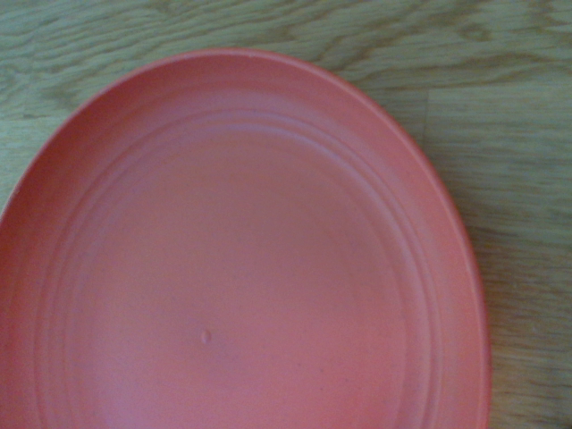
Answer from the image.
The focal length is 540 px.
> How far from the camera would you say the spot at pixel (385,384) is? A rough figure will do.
The spot at pixel (385,384) sits about 6 inches away.
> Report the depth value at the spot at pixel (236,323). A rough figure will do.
7 inches.
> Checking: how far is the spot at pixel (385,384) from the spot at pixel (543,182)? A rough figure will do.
3 inches or so.
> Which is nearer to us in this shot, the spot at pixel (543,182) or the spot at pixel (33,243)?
The spot at pixel (543,182), I think.
